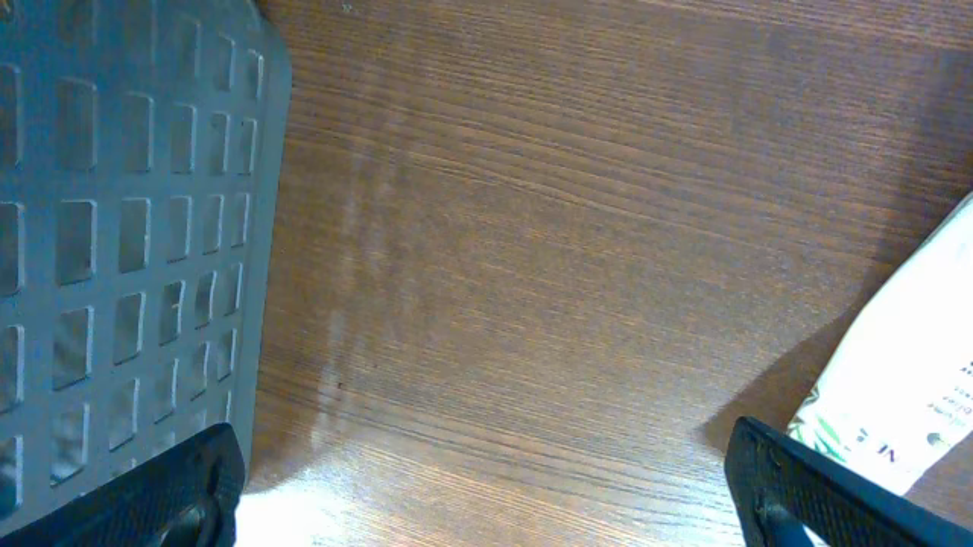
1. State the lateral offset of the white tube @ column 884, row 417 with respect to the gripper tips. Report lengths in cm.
right by 20.5 centimeters
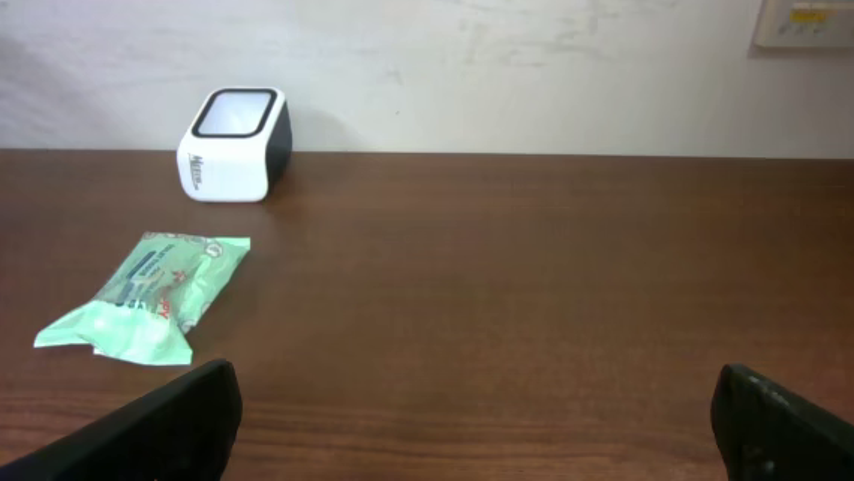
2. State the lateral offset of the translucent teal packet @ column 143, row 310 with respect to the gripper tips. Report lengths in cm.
left by 21.0 centimeters
